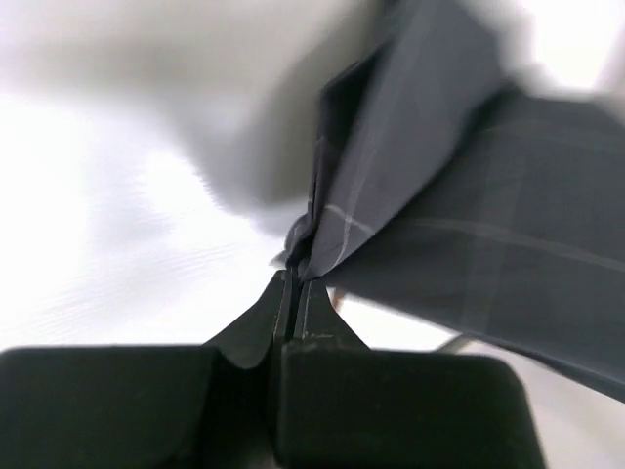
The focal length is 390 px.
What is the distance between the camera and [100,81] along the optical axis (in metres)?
0.150

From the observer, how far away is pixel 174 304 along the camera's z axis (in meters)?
0.238

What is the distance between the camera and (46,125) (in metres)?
0.147

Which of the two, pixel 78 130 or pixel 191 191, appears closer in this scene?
pixel 78 130

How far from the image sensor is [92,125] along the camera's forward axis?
156mm

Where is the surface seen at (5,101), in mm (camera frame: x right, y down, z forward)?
(-110, -49, 136)

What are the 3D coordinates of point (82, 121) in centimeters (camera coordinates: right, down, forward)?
(-9.3, -4.7, 15.3)

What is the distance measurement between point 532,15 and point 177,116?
301 millimetres

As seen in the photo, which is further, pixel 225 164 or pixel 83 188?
pixel 225 164

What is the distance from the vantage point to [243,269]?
0.259m

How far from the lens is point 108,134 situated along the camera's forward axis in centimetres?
16.2

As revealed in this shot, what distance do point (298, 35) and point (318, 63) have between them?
2.1 centimetres

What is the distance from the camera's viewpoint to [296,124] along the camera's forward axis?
218 millimetres

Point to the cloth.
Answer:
(469, 225)

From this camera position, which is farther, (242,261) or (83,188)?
(242,261)

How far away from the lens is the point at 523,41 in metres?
0.314

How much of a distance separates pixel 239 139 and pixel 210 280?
95mm

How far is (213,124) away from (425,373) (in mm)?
180
